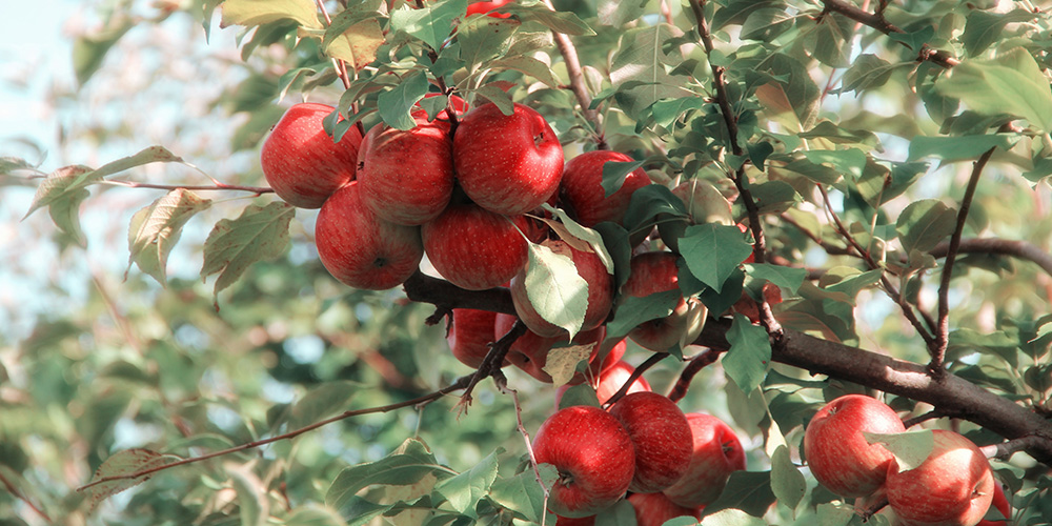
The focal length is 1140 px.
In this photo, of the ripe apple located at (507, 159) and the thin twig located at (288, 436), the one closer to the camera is the ripe apple.
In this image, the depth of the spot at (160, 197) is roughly 775 millimeters.
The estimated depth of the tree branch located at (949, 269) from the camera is 723 millimeters.
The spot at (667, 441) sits 777 millimeters from the camera.
